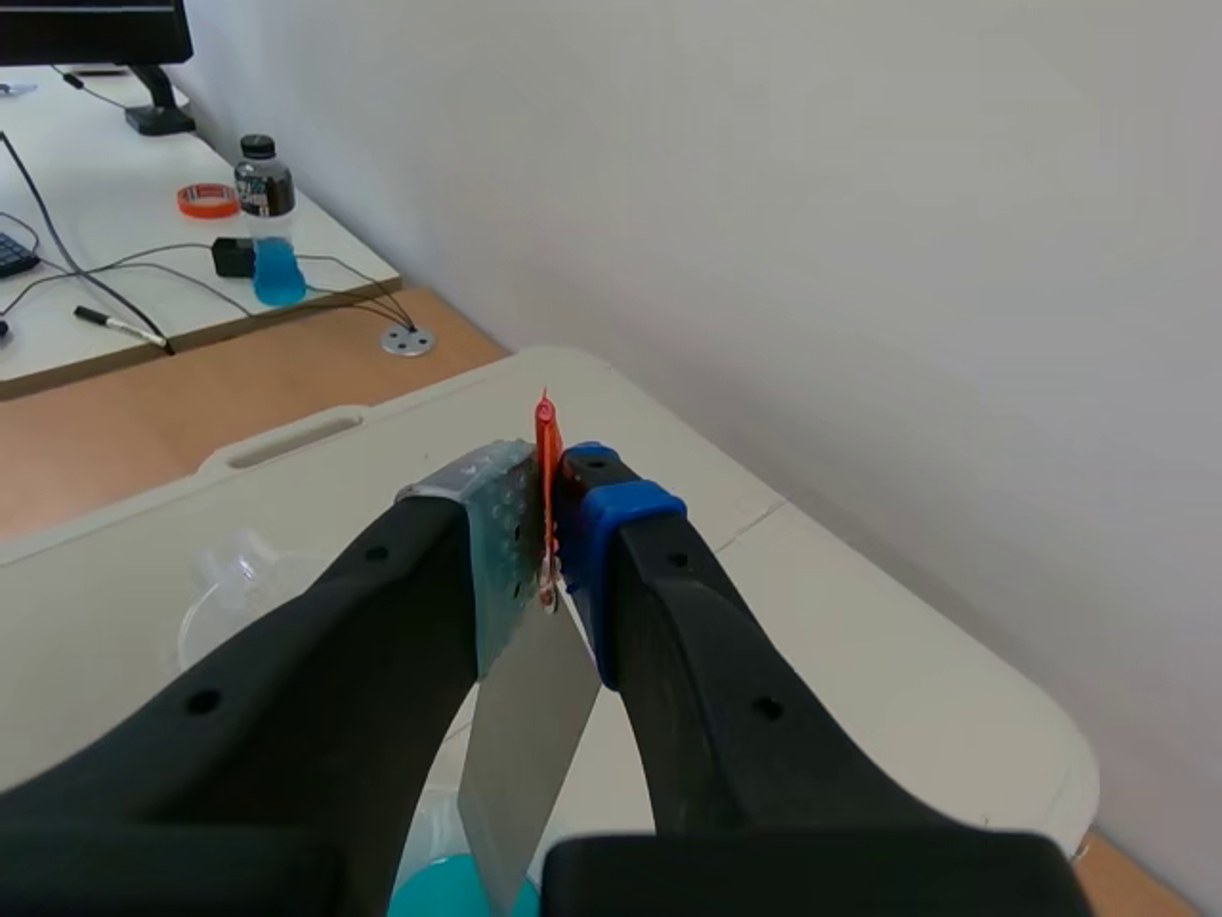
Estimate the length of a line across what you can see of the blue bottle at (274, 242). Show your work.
Real size ≈ 22.7 cm
Edges: (255, 133), (286, 304)
Size in pixels = sqrt((286 - 255)^2 + (304 - 133)^2) = 174 px
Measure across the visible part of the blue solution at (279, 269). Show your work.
Real size ≈ 8.9 cm
Edges: (279, 239), (279, 304)
Size in pixels = 304 - 239 = 65 px
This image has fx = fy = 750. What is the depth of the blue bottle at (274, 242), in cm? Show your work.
Distance from the camera = focal length * real size / size in pixels = 750 * 22.7 / 174 = 97.8 cm
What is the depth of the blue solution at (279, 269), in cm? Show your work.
Distance from the camera = focal length * real size / size in pixels = 750 * 8.9 / 65 = 102.7 cm
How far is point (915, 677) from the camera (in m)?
0.49
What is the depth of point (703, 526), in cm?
56.1
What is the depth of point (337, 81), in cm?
110.3
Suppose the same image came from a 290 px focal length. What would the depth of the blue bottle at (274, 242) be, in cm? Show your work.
Distance from the camera = focal length * real size / size in pixels = 290 * 22.7 / 174 = 37.8 cm
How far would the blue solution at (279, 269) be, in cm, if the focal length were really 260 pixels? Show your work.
Distance from the camera = focal length * real size / size in pixels = 260 * 8.9 / 65 = 35.6 cm
